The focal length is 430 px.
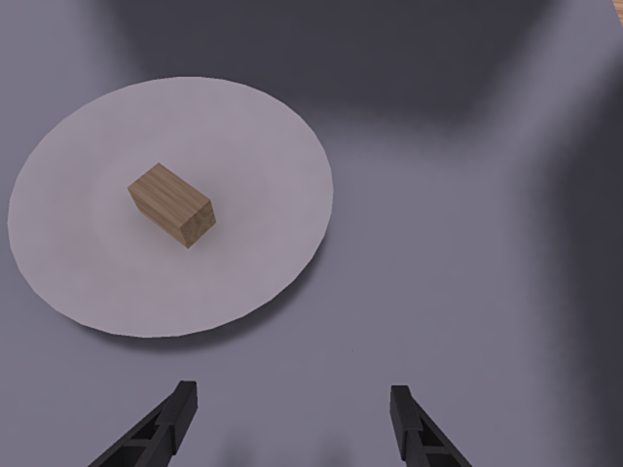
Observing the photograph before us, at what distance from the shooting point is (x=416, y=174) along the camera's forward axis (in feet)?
1.24

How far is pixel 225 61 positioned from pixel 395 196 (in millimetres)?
223

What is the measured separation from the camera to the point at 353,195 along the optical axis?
362mm

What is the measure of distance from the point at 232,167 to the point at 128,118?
10.2 centimetres

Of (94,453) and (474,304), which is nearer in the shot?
(94,453)

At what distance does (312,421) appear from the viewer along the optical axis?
0.27 metres

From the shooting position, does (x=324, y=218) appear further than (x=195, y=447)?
Yes

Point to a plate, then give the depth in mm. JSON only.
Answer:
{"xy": [133, 257], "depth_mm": 318}

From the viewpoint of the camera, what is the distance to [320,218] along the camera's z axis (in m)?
0.33

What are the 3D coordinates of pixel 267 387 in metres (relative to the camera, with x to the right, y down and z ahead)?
(-0.029, 0.100, 0.282)

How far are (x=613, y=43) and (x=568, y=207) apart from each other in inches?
10.03

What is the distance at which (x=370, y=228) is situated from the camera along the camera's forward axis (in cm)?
34.7

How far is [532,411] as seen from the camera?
283 mm

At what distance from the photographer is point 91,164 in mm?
354

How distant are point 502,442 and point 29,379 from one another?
30.2cm

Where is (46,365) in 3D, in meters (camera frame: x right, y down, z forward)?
(-0.172, 0.085, 0.281)

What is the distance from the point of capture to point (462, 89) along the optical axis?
434 mm

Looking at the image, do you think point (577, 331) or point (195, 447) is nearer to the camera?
point (195, 447)

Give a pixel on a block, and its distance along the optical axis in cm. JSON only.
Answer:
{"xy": [172, 204], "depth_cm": 30.6}
